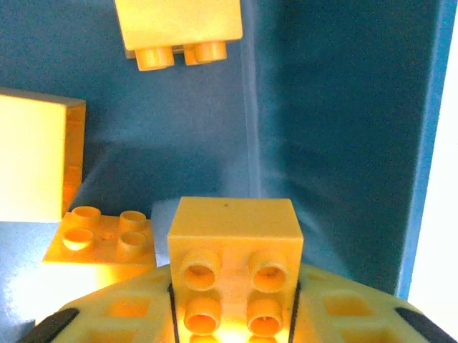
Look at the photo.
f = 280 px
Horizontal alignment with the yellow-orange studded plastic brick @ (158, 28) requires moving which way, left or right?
left

